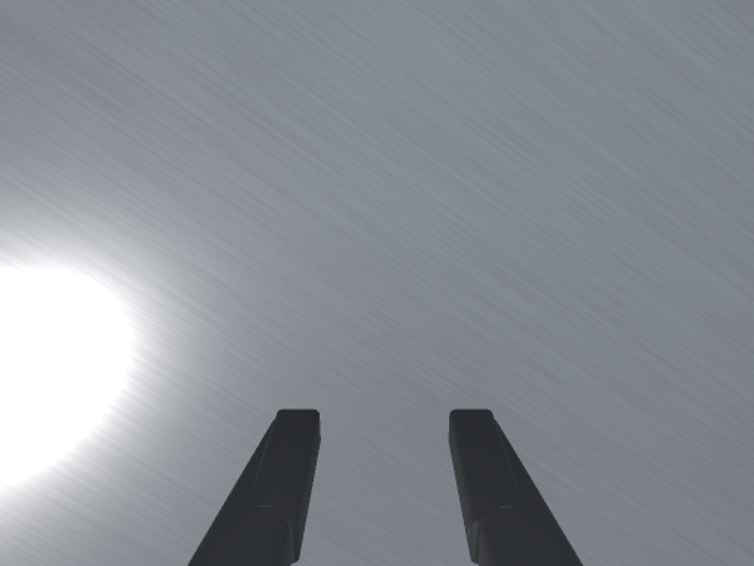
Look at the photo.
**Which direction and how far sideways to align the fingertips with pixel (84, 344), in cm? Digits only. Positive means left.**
5.5

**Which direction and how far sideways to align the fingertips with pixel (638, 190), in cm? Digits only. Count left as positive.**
-4.2

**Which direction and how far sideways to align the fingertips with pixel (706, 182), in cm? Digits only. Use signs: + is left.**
-5.2

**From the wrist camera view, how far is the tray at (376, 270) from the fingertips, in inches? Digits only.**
1.0

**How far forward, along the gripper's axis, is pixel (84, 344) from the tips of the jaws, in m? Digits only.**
0.012

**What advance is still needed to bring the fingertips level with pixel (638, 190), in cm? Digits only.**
1.2

